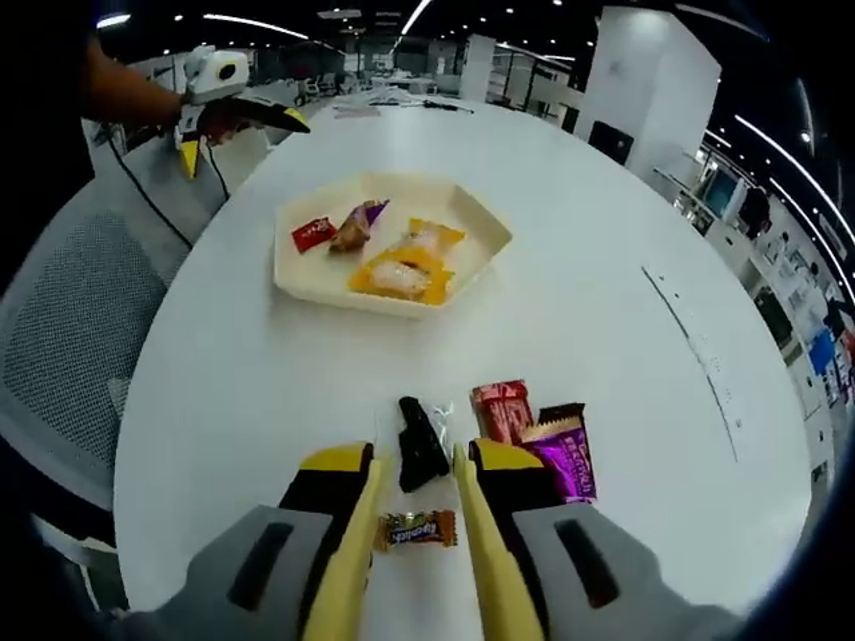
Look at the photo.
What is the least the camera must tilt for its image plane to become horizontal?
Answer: 40°
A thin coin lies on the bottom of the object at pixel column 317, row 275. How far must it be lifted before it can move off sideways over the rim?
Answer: 2.7cm
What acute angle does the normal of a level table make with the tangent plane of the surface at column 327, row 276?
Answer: 90°
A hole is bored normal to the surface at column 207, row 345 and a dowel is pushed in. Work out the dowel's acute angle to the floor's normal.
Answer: 0°
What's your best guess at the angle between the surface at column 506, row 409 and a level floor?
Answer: 15°
